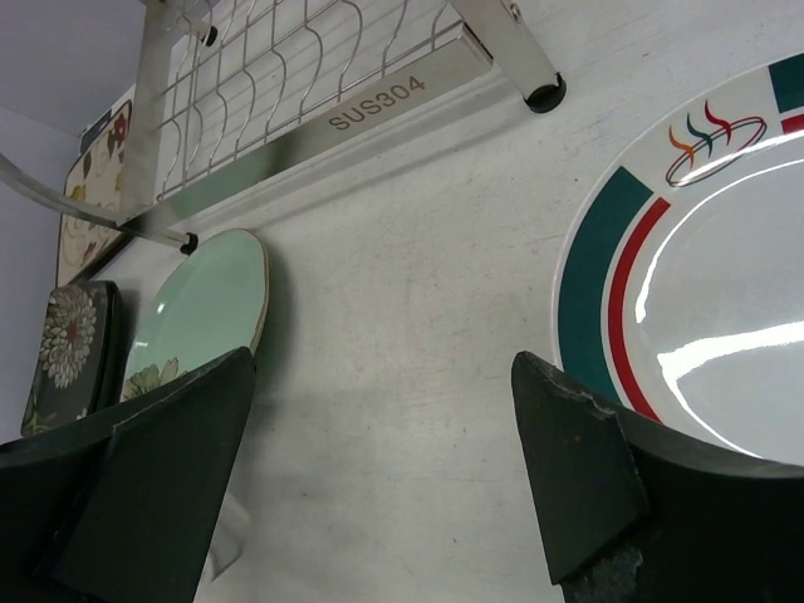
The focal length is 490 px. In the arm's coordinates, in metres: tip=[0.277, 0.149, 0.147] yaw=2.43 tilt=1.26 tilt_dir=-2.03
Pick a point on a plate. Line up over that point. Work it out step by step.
Plate: pixel (680, 288)
Going straight down, the gripper lands at: (553, 399)
Error right in the picture ~ 0.064 m
Error up in the picture ~ 0.043 m
Picture right, in the arm's axes = (cos(yaw), sin(yaw)) = (cos(2.43), sin(2.43)) = (-0.757, 0.653)
Picture up, in the arm's axes = (-sin(yaw), cos(yaw)) = (-0.653, -0.757)
Move = error right * picture right + error up * picture up = 0.064 * (-0.757, 0.653) + 0.043 * (-0.653, -0.757) = (-0.077, 0.009) m
New position = tip + move = (0.277, 0.149) + (-0.077, 0.009) = (0.200, 0.158) m
Length of the move = sqrt((-0.077)**2 + 0.009**2) = 0.078 m
Already lined up (within 0.02 m)? 0.078 >= 0.02, so no
